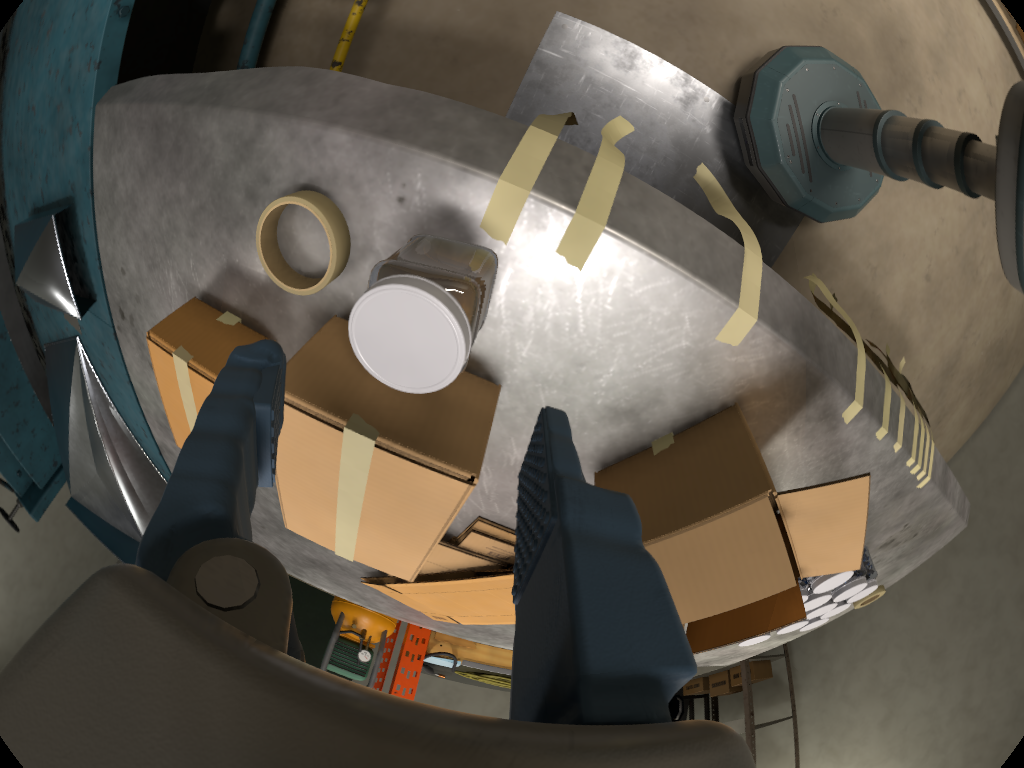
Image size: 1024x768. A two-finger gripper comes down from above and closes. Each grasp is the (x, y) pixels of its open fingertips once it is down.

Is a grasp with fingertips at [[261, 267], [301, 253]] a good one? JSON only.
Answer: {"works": true}

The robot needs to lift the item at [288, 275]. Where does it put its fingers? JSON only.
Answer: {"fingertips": [[300, 165], [310, 228]]}

